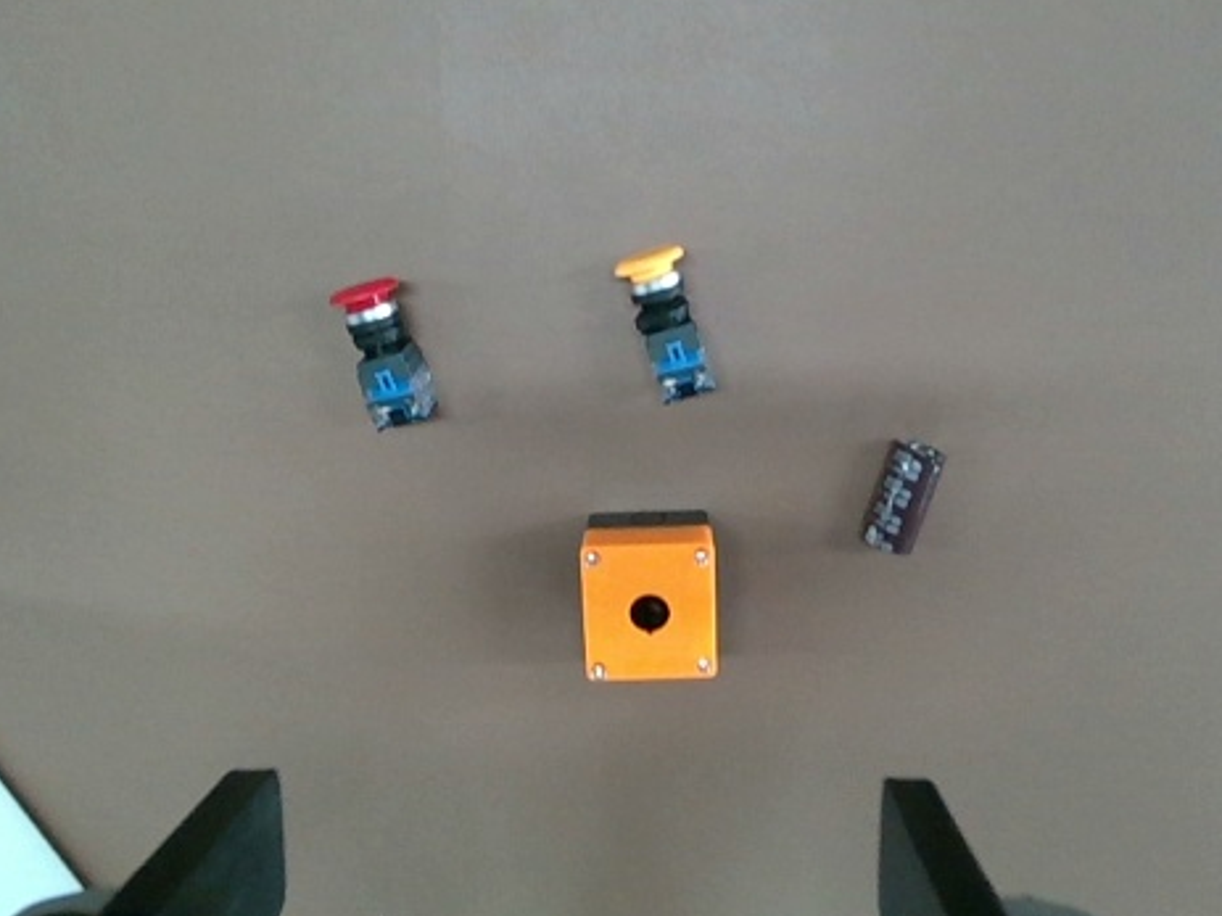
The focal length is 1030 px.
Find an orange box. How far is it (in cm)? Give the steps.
Location: (647, 560)
Endpoints: (649, 513), (649, 679)
Size in pixels = 679 - 513 = 166 px
Actual size: about 9.3 cm
Depth = focal length * actual size / size in pixels = 1030 * 9.3 / 166 = 57.7 cm
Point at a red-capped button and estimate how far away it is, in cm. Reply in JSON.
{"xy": [373, 294], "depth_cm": 54.4}
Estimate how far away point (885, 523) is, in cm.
58.5
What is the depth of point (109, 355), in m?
0.585
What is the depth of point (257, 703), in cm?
63.4
